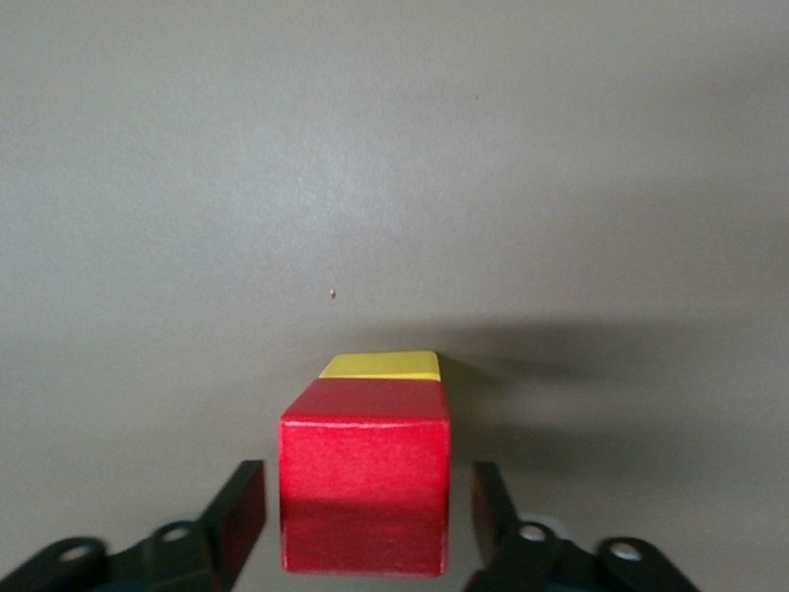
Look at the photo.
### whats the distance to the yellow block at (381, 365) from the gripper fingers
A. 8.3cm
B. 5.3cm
B.

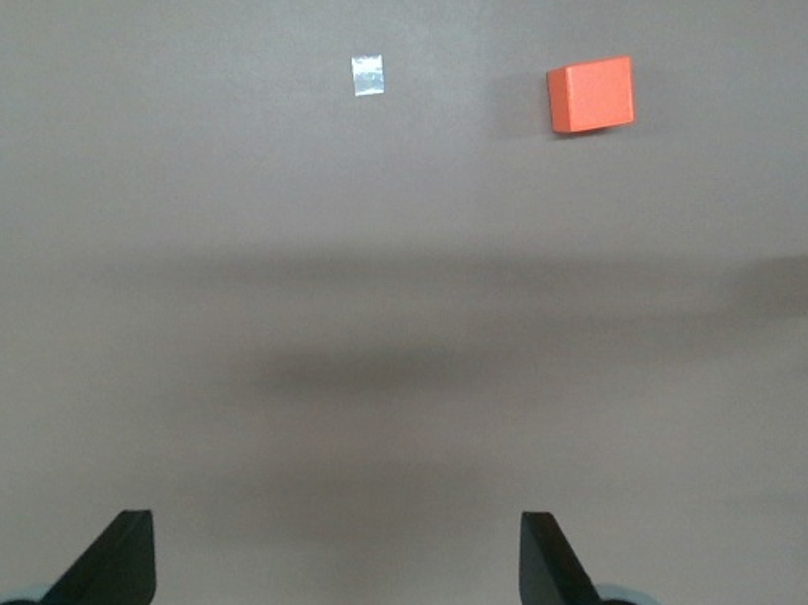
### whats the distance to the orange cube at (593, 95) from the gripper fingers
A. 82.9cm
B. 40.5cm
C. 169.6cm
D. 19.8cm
B.

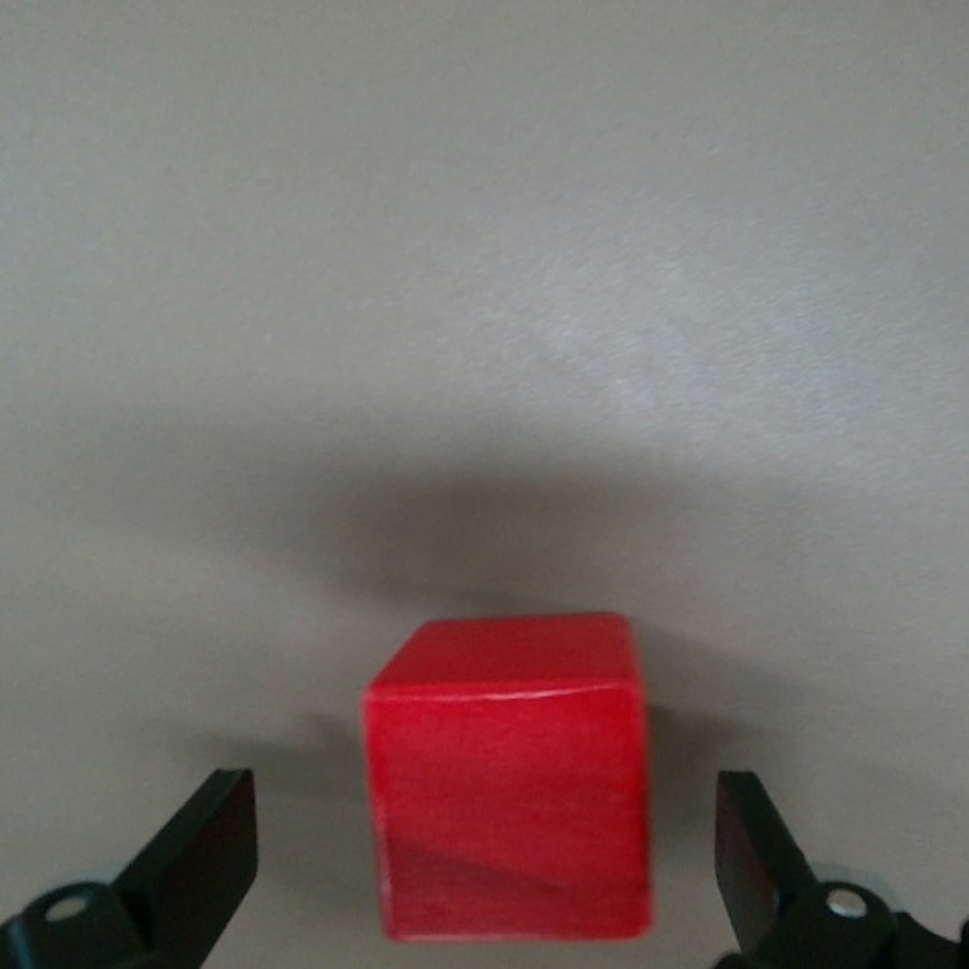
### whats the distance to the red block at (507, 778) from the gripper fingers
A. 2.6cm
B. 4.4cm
B.

